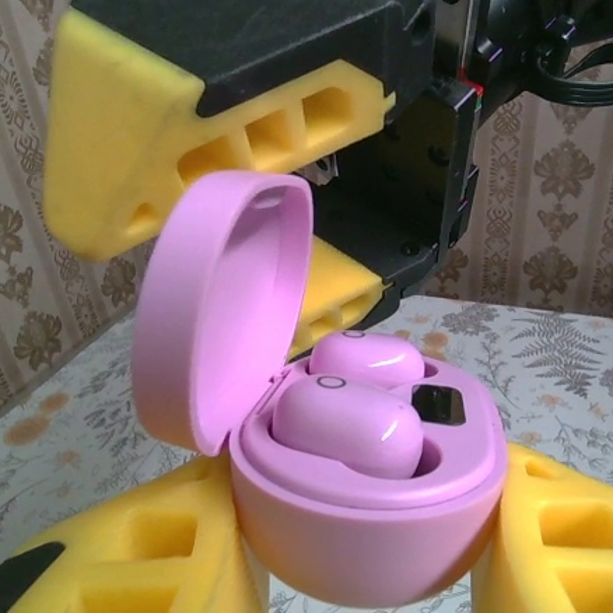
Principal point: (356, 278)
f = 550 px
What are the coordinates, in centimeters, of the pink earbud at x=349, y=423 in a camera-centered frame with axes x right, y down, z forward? (-0.1, 1.8, 6.8)
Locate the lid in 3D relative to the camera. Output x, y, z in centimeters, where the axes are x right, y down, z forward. (-1.7, 0.3, 5.8)
